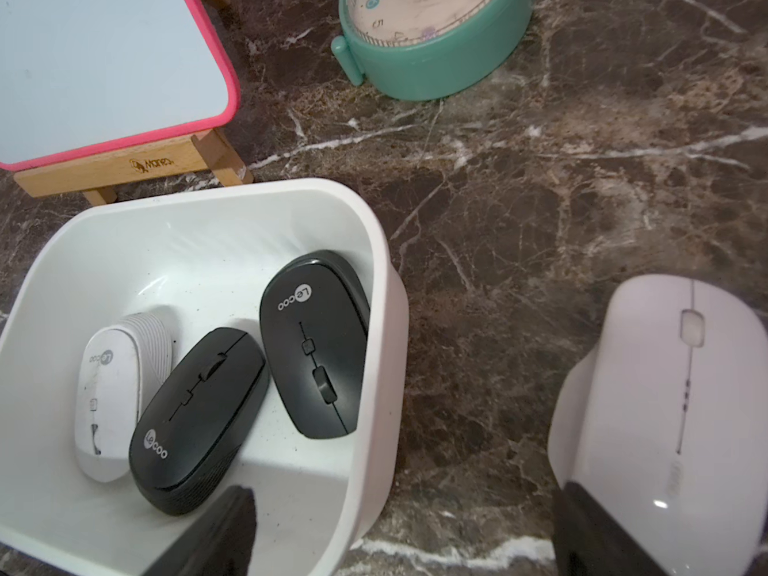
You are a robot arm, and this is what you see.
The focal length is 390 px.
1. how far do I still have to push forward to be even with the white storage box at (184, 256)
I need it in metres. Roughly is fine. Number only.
0.18
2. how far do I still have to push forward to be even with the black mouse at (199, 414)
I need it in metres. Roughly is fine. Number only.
0.09
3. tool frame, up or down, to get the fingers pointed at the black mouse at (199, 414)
down
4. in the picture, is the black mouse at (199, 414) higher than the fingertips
yes
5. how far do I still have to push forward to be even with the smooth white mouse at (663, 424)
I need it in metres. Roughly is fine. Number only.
0.04
